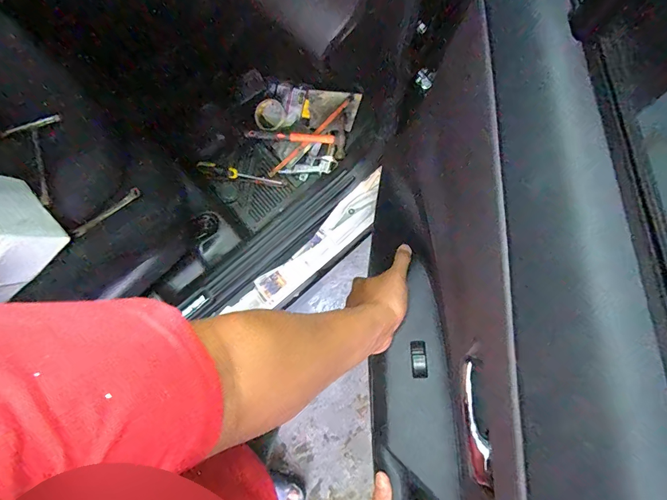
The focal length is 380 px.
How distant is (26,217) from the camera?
0.59 m

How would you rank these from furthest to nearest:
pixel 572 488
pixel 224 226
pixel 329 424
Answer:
pixel 329 424
pixel 224 226
pixel 572 488

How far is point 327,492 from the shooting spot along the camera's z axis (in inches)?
47.13

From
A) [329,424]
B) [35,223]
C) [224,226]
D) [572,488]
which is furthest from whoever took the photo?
[329,424]

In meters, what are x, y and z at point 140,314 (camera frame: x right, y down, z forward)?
(-0.126, 0.042, 0.245)

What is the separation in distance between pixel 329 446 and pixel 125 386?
3.871 feet

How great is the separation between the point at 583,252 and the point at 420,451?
322 millimetres

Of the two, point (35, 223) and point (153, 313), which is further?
point (35, 223)

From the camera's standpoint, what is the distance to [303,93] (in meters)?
1.04

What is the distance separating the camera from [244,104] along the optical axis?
3.391 ft

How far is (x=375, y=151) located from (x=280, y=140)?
291 mm

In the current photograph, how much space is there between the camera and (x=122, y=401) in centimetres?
18.4

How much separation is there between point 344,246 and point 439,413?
0.58 meters

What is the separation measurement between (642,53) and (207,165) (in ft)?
3.09

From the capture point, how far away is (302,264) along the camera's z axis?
3.189 ft

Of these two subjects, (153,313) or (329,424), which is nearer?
(153,313)

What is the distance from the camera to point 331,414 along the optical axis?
1.23m

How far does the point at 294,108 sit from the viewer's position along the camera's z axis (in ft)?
3.46

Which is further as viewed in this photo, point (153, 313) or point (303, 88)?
point (303, 88)

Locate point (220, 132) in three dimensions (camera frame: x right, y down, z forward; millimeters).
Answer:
(-310, -324, 1035)

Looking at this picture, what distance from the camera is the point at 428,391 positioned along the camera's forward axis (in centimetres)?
48.2

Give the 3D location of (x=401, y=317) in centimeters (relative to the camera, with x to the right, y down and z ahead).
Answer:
(8.7, 8.6, 48.0)

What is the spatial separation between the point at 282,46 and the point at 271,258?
56.8cm
